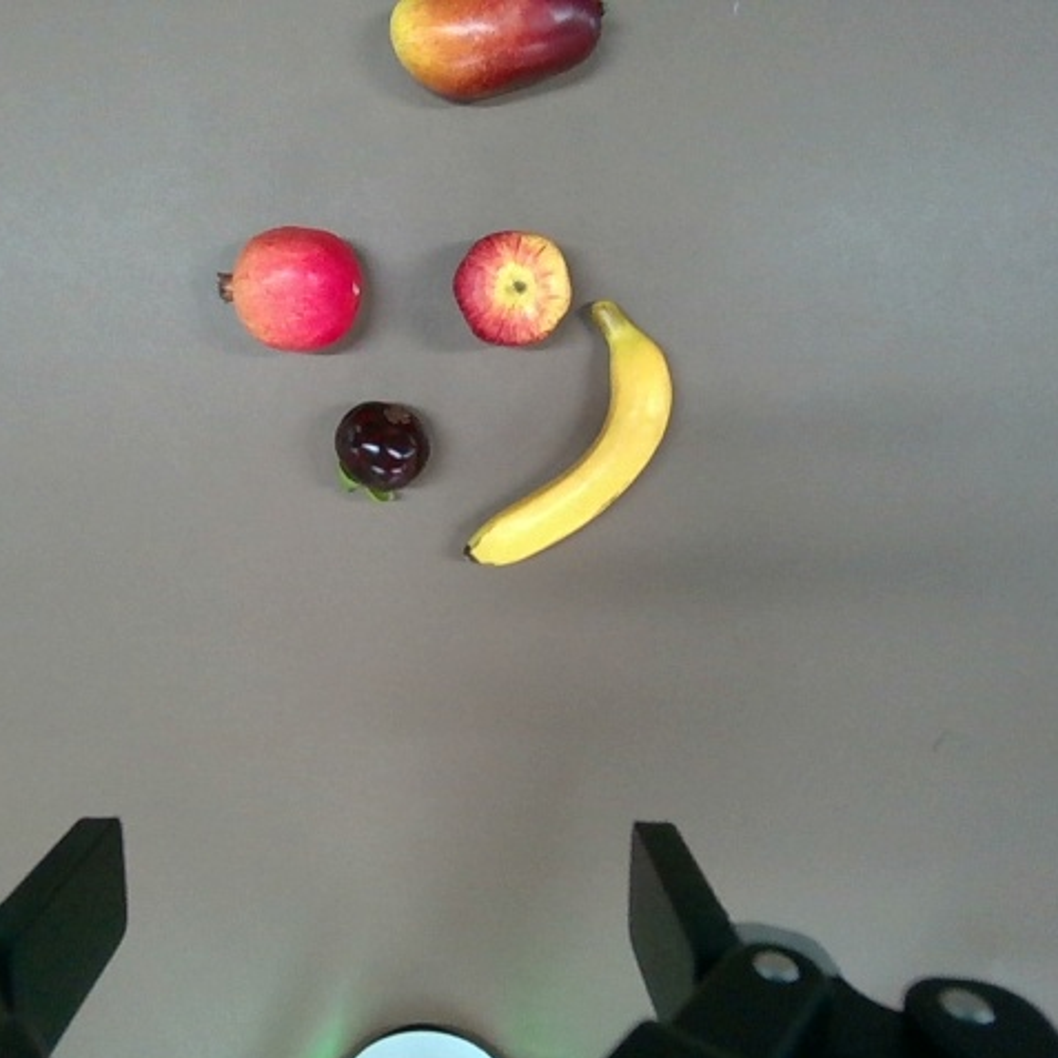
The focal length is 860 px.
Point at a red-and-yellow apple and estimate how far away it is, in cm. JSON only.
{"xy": [509, 282], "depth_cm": 50.6}
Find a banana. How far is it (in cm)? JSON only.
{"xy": [568, 500], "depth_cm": 56.4}
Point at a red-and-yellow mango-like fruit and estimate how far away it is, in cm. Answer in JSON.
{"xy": [471, 49], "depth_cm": 48.9}
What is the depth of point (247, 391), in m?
0.589
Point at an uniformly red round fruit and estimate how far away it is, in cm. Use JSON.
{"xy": [293, 287], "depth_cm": 50.7}
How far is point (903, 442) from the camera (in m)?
0.585
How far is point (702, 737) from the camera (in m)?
0.643
